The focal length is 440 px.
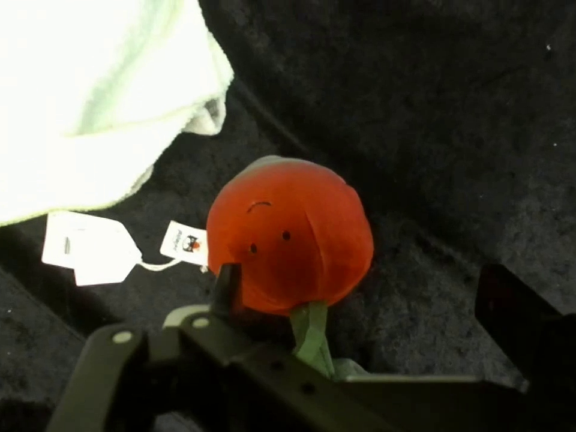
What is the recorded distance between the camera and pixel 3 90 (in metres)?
0.17

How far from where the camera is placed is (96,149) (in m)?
0.18

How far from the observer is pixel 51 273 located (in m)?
0.25

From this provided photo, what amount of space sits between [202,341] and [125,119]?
9.6 centimetres

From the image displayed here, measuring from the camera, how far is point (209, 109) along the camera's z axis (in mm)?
213

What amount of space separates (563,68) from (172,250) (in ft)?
0.77

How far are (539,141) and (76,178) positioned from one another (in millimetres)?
241

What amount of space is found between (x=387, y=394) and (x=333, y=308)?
7.10 inches

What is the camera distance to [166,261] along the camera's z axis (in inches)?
9.99

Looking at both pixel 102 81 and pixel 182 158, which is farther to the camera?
pixel 182 158

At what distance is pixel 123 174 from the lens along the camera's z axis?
0.19 metres

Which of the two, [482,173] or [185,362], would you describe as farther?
[482,173]

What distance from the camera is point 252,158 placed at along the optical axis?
242mm

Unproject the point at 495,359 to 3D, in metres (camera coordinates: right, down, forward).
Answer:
(0.132, 0.092, 0.284)

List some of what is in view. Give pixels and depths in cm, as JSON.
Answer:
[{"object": "fuzzy white cloth", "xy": [24, 114], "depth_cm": 17.6}, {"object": "green stem", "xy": [311, 335], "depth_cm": 19.6}]

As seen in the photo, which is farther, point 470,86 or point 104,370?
point 470,86

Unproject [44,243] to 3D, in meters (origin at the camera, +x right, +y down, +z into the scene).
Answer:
(-0.138, 0.016, 0.246)

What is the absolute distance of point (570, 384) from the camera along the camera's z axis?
0.09 meters
